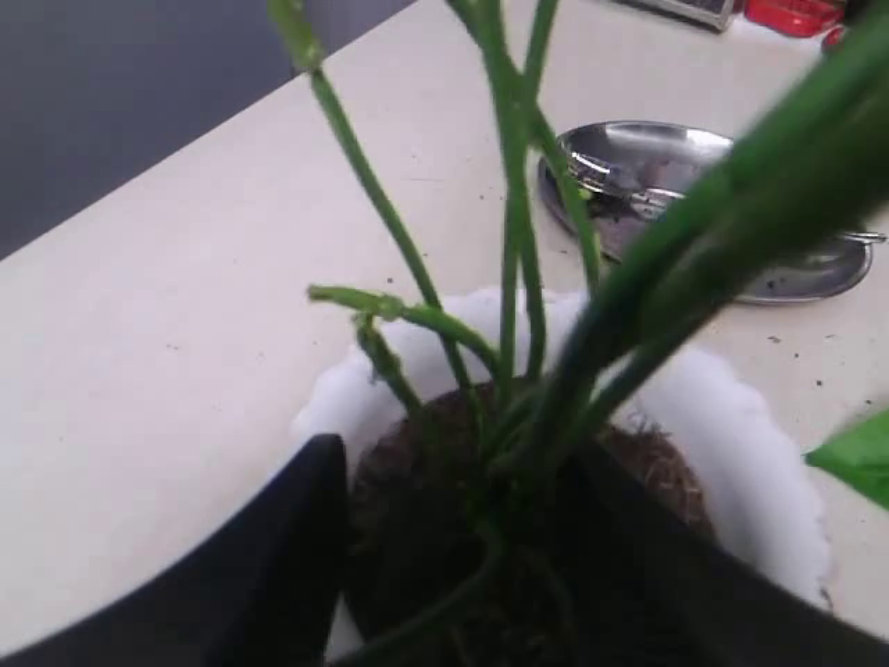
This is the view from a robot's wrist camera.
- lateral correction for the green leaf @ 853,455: Right.
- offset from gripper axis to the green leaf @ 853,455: Right by 17.2 cm; down by 9.1 cm.
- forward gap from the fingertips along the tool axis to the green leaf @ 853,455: 15.0 cm.
